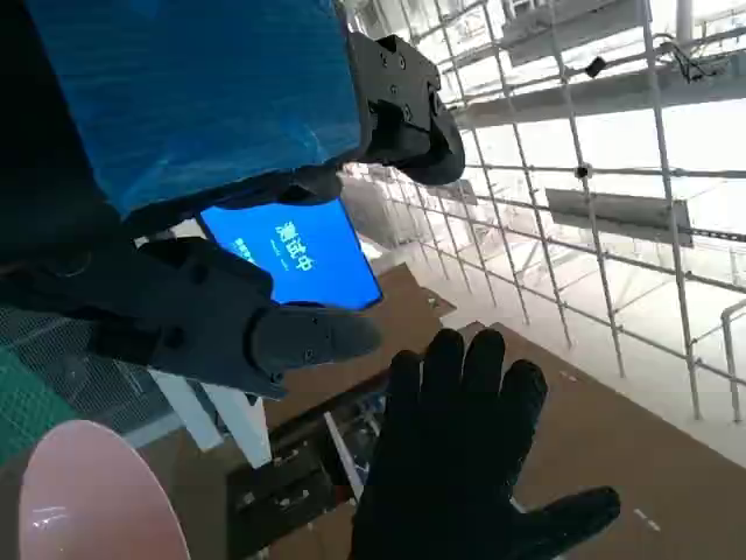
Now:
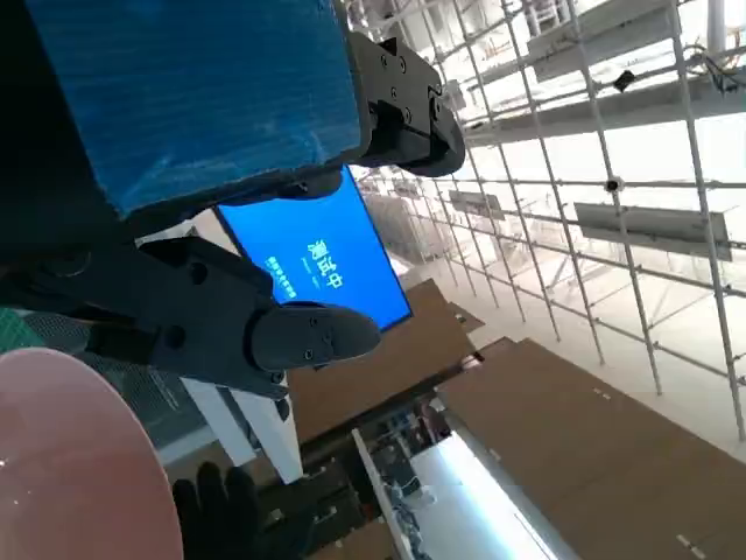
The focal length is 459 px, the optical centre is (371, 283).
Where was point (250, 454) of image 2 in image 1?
[217, 439]
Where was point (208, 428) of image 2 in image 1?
[174, 414]
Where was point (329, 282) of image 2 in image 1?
[298, 265]
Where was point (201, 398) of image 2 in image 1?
[166, 386]
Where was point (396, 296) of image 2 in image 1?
[367, 280]
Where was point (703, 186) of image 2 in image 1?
[668, 173]
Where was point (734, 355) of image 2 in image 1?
[693, 338]
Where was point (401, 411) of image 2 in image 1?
[374, 394]
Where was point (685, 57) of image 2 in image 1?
[655, 46]
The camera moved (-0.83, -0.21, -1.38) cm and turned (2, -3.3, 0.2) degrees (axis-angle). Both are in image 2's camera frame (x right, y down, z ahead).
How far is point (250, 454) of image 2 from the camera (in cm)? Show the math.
In image 1: (217, 439)
Lens distortion: small
Corrected for the turn = (217, 439) rotated by (-2, 3.3, -0.2) degrees = (245, 455)
Disparity in x = 245 - 250 = -5 px, too small to triangulate
Estimated depth ≈ 111.2 cm
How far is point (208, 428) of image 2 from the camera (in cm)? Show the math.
In image 1: (174, 414)
Lens distortion: small
Corrected for the turn = (174, 414) rotated by (-2, 3.3, -0.2) degrees = (203, 429)
Disparity in x = 203 - 208 = -5 px, too small to triangulate
Estimated depth ≈ 115.2 cm
